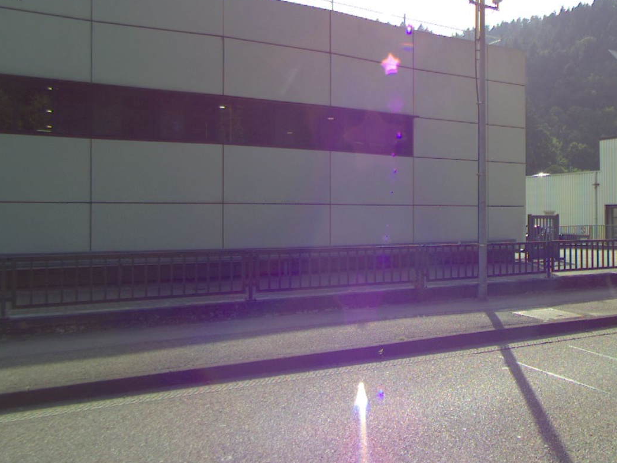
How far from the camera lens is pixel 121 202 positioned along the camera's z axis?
14.7 m

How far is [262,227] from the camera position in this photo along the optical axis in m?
15.7

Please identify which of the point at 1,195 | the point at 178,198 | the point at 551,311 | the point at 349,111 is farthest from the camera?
the point at 349,111

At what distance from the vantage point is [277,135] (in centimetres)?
1634

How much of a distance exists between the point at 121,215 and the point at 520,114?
43.6 feet

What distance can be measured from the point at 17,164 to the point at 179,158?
341 cm

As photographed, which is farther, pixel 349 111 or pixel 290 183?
pixel 349 111

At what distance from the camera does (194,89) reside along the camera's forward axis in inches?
587

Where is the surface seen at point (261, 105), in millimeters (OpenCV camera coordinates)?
(-1242, -3333, 16195)

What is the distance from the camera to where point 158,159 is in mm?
14827

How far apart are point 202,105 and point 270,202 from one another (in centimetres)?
299

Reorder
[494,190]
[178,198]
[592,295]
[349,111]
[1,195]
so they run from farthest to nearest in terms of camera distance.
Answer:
[494,190], [349,111], [178,198], [1,195], [592,295]

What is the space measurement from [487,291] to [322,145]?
8.47 metres

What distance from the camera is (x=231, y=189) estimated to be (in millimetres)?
15405

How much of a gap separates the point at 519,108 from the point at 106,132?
13277 millimetres

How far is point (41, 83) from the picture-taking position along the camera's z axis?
14144 millimetres

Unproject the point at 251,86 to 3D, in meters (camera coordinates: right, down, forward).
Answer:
(-1.47, -3.64, 15.46)

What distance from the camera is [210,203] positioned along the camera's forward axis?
1524 cm

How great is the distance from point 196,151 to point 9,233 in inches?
172

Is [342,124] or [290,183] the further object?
[342,124]

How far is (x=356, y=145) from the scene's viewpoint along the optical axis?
1733 centimetres

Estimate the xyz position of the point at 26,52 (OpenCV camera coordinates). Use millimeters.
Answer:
(-6207, -3852, 13814)

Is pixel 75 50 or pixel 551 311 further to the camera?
pixel 75 50
